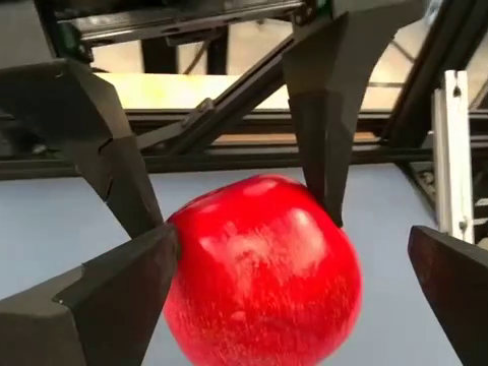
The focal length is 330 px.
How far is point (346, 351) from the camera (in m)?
0.19
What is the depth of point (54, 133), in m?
0.08
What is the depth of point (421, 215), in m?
0.27
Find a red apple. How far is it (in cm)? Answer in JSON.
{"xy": [262, 306], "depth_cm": 9.3}
